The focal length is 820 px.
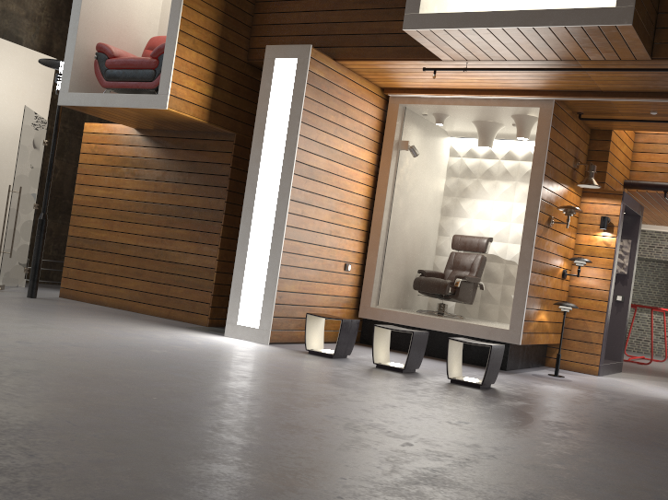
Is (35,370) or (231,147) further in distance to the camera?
(231,147)

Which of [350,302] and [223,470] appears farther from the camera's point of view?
[350,302]

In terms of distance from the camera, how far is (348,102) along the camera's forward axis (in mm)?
9102

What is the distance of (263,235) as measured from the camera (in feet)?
27.6

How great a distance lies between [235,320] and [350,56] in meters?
3.04

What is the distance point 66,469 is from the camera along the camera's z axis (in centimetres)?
297

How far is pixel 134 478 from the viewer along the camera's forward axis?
9.74 feet

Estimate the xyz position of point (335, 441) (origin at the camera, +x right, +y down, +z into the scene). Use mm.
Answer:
(10, 957, 4065)

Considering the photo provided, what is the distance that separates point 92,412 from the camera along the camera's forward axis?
3988 millimetres

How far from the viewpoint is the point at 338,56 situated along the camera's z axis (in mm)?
8743

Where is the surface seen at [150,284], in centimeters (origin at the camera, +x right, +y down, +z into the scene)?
(-218, 42, 979)

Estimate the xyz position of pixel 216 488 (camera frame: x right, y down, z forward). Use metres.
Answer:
(-0.43, 0.87, 2.98)

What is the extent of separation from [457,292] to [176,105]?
398 centimetres

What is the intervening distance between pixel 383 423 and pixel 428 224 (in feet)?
20.8

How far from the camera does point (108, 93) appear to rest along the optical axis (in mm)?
9163

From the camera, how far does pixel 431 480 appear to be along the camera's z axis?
11.6ft

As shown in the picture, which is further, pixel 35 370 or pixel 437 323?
pixel 437 323

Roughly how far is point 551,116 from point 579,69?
1.33m

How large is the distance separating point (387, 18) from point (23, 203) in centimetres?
541

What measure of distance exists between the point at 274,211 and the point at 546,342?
12.1 ft

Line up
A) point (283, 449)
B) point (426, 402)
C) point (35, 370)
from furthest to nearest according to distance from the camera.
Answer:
point (426, 402) → point (35, 370) → point (283, 449)

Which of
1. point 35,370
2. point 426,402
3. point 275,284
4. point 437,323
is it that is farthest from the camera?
point 437,323

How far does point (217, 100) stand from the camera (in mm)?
9015
